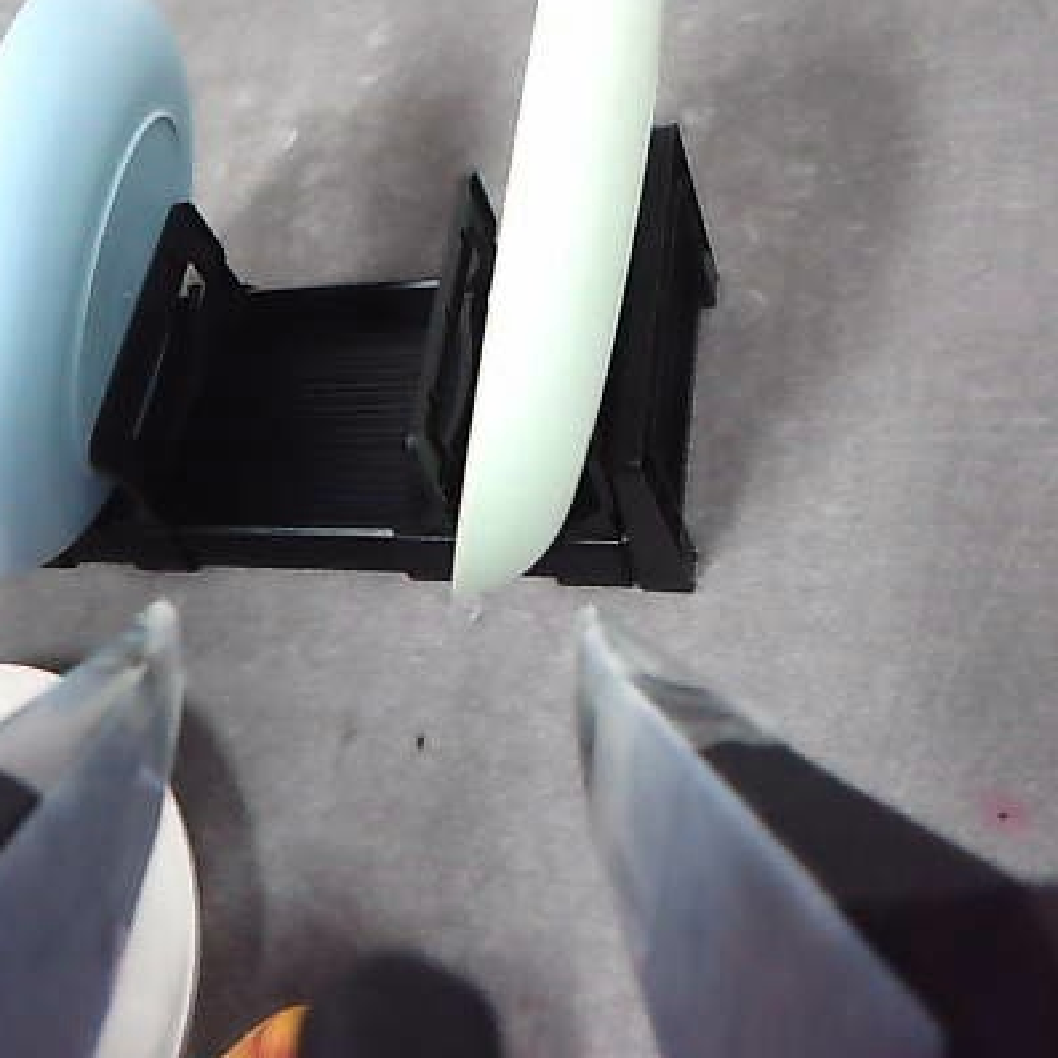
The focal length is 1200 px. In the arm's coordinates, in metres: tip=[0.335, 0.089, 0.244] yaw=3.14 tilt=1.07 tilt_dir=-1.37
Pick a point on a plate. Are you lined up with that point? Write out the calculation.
Plate: pixel (70, 177)
Spot straight below the gripper: (673, 1043)
Offset right in the picture ≈ -0.105 m
Offset up in the picture ≈ 0.179 m
Picture right, in the arm's axes = (cos(yaw), sin(yaw)) = (cos(3.14), sin(3.14)) = (-1.000, 0.002)
Picture up, in the arm's axes = (-sin(yaw), cos(yaw)) = (-0.002, -1.000)
Move = offset right · picture right + offset up · picture up = -0.105 · (-1.000, 0.002) + 0.179 · (-0.002, -1.000) = (0.105, -0.179) m
Goal = tip + move = (0.335, 0.089) + (0.105, -0.179) = (0.440, -0.090) m
Length of the move = √(0.105² + (-0.179)²) = 0.208 m
Lined up (within 0.02 m)? 0.208 ≥ 0.02, so no
